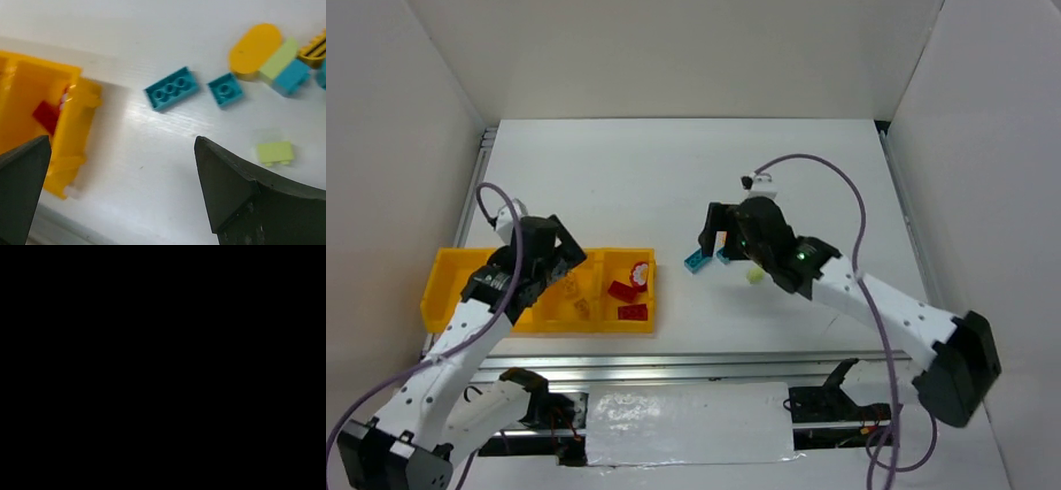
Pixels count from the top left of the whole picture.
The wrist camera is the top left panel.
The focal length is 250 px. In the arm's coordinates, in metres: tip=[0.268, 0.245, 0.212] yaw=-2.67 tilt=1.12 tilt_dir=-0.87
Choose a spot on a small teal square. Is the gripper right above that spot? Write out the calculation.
Small teal square: pixel (225, 89)
Spot straight below the gripper: (192, 153)
Gap right in the image ≈ 0.048 m
Gap up in the image ≈ 0.073 m
Image right, in the arm's axes = (cos(yaw), sin(yaw)) = (cos(-2.67), sin(-2.67)) = (-0.891, -0.454)
Image up, in the arm's axes = (-sin(yaw), cos(yaw)) = (0.454, -0.891)
Move = gap right × image right + gap up × image up = 0.048 × (-0.891, -0.454) + 0.073 × (0.454, -0.891) = (-0.010, -0.087) m
New position = tip + move = (0.268, 0.245) + (-0.010, -0.087) = (0.258, 0.158) m
Length of the move = √((-0.010)² + (-0.087)²) = 0.088 m
Lined up (within 0.02 m)? 0.088 ≥ 0.02, so no
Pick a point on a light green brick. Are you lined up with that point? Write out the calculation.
Light green brick: pixel (275, 151)
Spot straight below the gripper: (192, 153)
Gap right in the image ≈ 0.092 m
Gap up in the image ≈ -0.001 m
Image right, in the arm's axes = (cos(yaw), sin(yaw)) = (cos(-2.67), sin(-2.67)) = (-0.891, -0.454)
Image up, in the arm's axes = (-sin(yaw), cos(yaw)) = (0.454, -0.891)
Move = gap right × image right + gap up × image up = 0.092 × (-0.891, -0.454) + (-0.001) × (0.454, -0.891) = (-0.082, -0.041) m
New position = tip + move = (0.268, 0.245) + (-0.082, -0.041) = (0.186, 0.204) m
Length of the move = √((-0.082)² + (-0.041)²) = 0.092 m
Lined up (within 0.02 m)? 0.092 ≥ 0.02, so no
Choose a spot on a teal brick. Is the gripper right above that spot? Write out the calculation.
Teal brick: pixel (172, 88)
Spot straight below the gripper: (192, 153)
Gap right in the image ≈ -0.019 m
Gap up in the image ≈ 0.082 m
Image right, in the arm's axes = (cos(yaw), sin(yaw)) = (cos(-2.67), sin(-2.67)) = (-0.891, -0.454)
Image up, in the arm's axes = (-sin(yaw), cos(yaw)) = (0.454, -0.891)
Move = gap right × image right + gap up × image up = -0.019 × (-0.891, -0.454) + 0.082 × (0.454, -0.891) = (0.054, -0.064) m
New position = tip + move = (0.268, 0.245) + (0.054, -0.064) = (0.322, 0.181) m
Length of the move = √(0.054² + (-0.064)²) = 0.084 m
Lined up (within 0.02 m)? 0.084 ≥ 0.02, so no
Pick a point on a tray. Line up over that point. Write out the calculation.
Tray: pixel (72, 126)
Spot straight below the gripper: (192, 153)
Gap right in the image ≈ -0.139 m
Gap up in the image ≈ 0.033 m
Image right, in the arm's axes = (cos(yaw), sin(yaw)) = (cos(-2.67), sin(-2.67)) = (-0.891, -0.454)
Image up, in the arm's axes = (-sin(yaw), cos(yaw)) = (0.454, -0.891)
Move = gap right × image right + gap up × image up = -0.139 × (-0.891, -0.454) + 0.033 × (0.454, -0.891) = (0.139, 0.034) m
New position = tip + move = (0.268, 0.245) + (0.139, 0.034) = (0.407, 0.279) m
Length of the move = √(0.139² + 0.034²) = 0.143 m
Lined up to begin with (within 0.02 m)? 0.143 ≥ 0.02, so no
